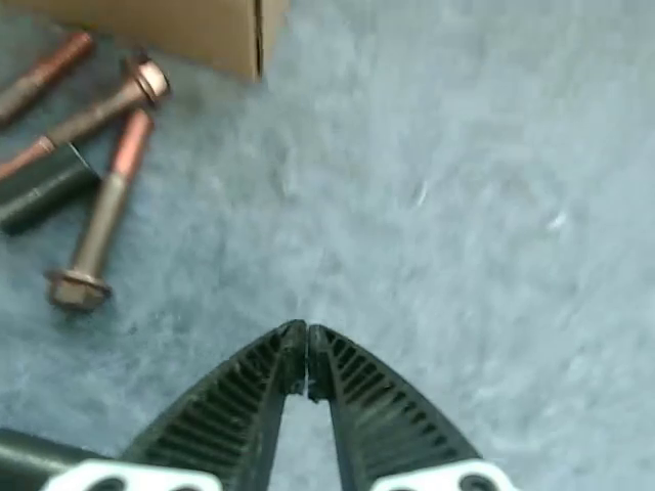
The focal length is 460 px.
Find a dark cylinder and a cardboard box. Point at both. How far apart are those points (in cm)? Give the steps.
Dark cylinder: pixel (35, 191), depth ~ 15.2 cm
Cardboard box: pixel (226, 35), depth ~ 16.3 cm
Gap in the image plane ~ 8.3 cm
Depth gap = 16.3 - 15.2 = 1.1 cm
Straight-line distance = sqrt(gap in the image plane**2 + depth gap**2) = sqrt(8.3**2 + 1.1**2) = 8.4 cm
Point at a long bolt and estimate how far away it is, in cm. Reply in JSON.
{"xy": [51, 69], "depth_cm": 17.1}
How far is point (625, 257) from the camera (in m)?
0.196
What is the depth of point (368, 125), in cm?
19.2
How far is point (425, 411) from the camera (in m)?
0.092
